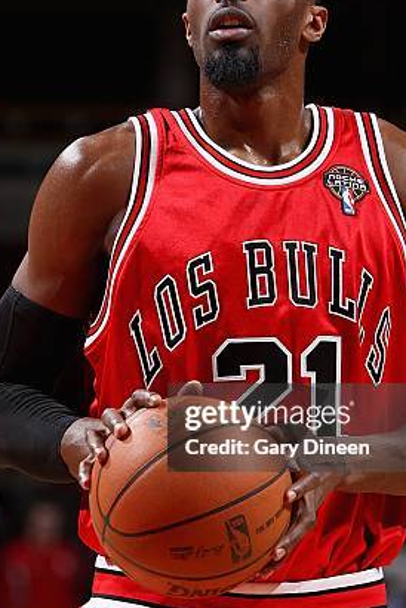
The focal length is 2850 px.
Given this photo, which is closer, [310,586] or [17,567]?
[310,586]

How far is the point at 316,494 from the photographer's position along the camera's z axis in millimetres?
5275

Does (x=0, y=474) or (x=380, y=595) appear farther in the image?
(x=0, y=474)

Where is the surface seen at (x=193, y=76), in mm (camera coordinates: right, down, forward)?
(-120, -2847, 35572)

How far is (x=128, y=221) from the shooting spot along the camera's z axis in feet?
19.7

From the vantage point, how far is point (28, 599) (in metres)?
17.9

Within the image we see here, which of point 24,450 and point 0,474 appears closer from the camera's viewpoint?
point 24,450

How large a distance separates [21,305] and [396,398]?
84 centimetres

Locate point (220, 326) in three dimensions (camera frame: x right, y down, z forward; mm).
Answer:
(35, 46, 5864)

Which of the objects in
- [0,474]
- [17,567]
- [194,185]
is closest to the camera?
[194,185]

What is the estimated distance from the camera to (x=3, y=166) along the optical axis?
29.7 m

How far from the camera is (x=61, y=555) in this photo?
18200 millimetres

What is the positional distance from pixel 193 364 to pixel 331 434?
0.32 metres

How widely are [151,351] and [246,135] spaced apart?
0.70 m

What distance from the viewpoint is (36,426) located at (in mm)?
5835

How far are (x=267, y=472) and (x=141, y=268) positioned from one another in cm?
95

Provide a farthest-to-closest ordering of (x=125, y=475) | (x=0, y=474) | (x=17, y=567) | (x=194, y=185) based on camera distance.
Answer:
(x=0, y=474) → (x=17, y=567) → (x=194, y=185) → (x=125, y=475)

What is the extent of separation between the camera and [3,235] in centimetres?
2841

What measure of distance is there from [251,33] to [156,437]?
4.60 ft

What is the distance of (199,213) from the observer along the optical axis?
598 cm

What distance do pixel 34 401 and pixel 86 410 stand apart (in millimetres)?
593

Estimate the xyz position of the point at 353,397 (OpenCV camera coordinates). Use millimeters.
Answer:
(317, 197, 6011)

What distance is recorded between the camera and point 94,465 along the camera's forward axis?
5225 millimetres
